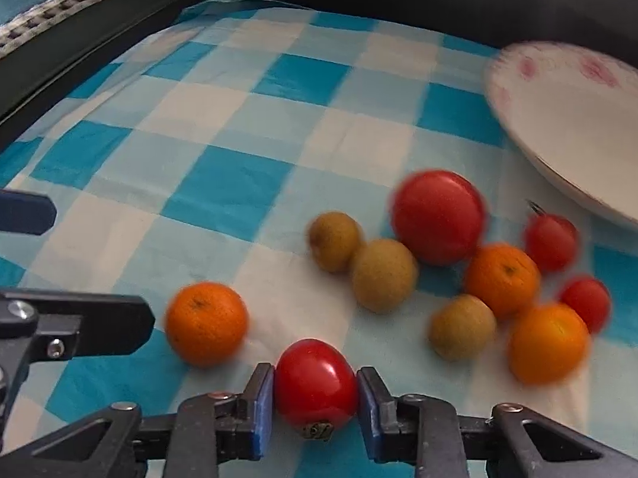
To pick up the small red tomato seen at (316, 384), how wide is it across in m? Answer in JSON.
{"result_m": 0.03}
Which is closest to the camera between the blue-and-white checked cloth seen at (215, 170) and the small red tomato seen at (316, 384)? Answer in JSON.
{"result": "small red tomato"}
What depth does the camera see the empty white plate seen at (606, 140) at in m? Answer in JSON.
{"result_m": 0.23}
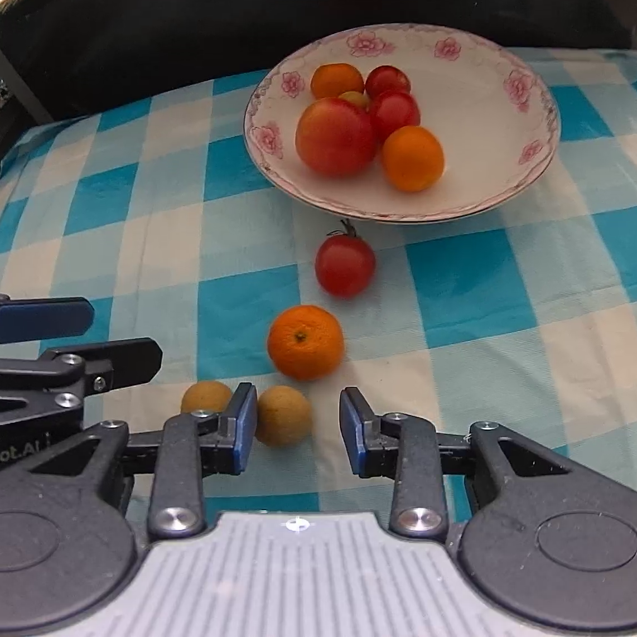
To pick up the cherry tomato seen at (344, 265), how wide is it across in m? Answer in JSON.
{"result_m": 0.03}
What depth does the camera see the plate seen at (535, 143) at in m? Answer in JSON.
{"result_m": 0.18}
